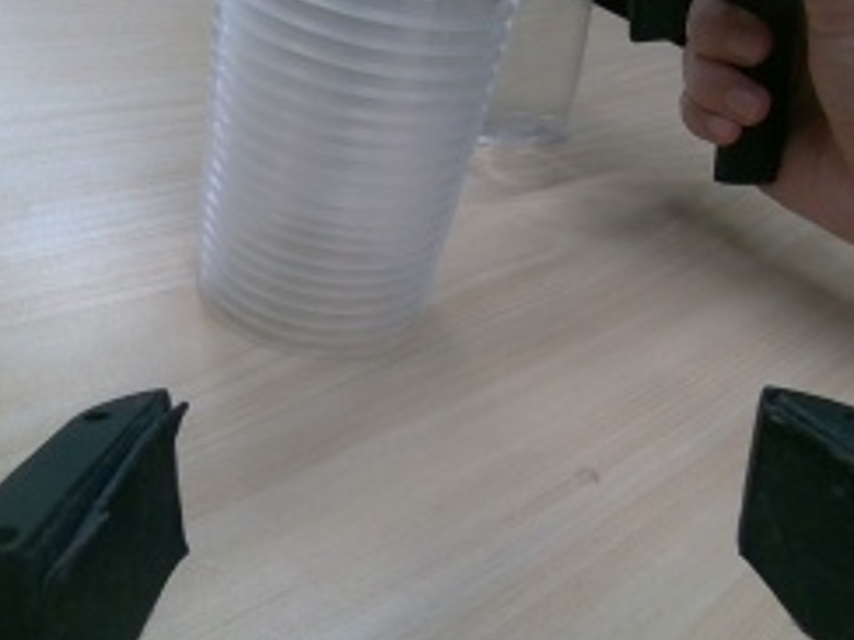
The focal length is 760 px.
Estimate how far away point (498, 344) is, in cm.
23.3
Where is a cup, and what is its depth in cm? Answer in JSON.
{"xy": [355, 43], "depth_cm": 15.5}
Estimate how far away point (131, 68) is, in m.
0.320
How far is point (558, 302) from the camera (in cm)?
25.8
